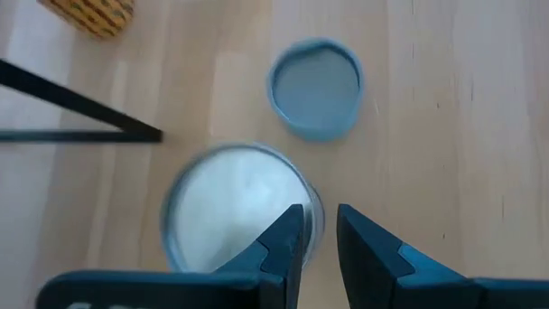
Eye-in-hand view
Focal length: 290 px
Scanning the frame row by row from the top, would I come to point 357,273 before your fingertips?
No.
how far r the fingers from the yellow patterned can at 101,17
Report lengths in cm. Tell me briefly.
26.2 centimetres in a straight line.
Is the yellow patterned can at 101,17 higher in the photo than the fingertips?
Yes.
